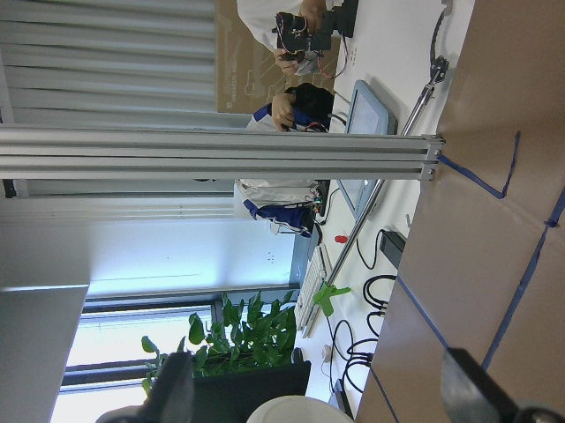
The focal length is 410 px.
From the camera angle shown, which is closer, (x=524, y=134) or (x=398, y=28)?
(x=524, y=134)

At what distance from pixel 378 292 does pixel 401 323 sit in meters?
0.220

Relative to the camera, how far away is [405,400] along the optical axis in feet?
2.375

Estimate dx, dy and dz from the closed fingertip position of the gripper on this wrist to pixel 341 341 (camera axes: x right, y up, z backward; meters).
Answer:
(0.158, -0.332, -1.068)

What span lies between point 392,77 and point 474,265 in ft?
1.674

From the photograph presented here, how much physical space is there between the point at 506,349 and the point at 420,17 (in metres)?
0.617

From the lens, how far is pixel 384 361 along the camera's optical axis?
0.800m

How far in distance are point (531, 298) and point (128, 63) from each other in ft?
10.734

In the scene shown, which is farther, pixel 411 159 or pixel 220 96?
pixel 220 96

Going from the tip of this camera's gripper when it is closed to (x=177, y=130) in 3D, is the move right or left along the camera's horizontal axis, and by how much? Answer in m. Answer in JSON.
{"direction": "left", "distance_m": 0.146}

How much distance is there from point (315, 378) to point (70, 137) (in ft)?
4.102

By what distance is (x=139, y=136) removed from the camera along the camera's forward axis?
19.86 inches

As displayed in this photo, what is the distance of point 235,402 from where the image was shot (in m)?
1.056

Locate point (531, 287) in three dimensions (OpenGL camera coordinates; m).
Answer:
(0.275, -0.085, -0.456)

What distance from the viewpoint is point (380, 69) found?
960 millimetres

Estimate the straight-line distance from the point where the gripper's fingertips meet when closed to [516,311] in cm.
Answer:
41.4

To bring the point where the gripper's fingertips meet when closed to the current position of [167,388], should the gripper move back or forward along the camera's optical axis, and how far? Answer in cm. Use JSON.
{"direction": "back", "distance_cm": 4.1}

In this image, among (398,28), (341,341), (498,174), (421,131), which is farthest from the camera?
(341,341)

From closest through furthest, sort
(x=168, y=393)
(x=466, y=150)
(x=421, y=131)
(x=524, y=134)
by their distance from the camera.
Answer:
(x=168, y=393) → (x=524, y=134) → (x=466, y=150) → (x=421, y=131)

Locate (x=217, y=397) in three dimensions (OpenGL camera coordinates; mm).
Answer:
(-167, -465, -1028)

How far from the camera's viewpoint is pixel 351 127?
3.423 ft

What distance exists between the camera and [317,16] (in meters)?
1.216

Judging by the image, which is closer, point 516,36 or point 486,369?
point 516,36

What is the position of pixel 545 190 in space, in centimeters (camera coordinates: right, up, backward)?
(27.8, 2.2, -43.6)

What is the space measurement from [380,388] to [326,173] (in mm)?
494

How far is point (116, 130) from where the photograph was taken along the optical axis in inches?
19.65

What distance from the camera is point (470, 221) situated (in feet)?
1.803
